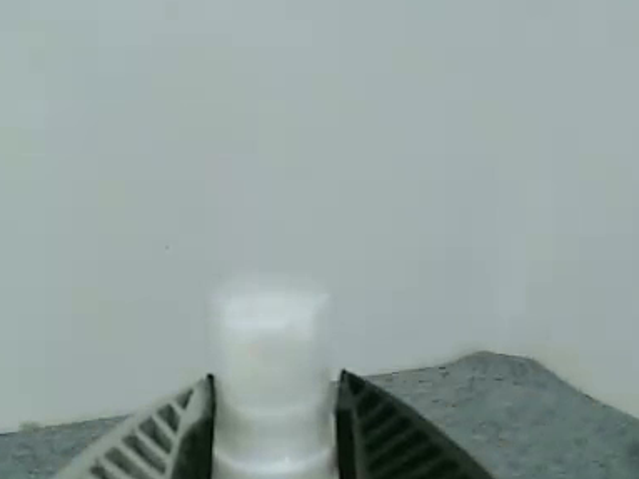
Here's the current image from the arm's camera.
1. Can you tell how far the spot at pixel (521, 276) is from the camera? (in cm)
Looks like 77.9 centimetres.
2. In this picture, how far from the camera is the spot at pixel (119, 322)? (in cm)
Estimated at 60.2 centimetres.
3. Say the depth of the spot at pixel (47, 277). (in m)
That's 0.567 metres.
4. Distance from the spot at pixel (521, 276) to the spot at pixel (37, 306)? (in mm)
~473 millimetres
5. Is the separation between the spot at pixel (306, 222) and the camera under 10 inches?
no
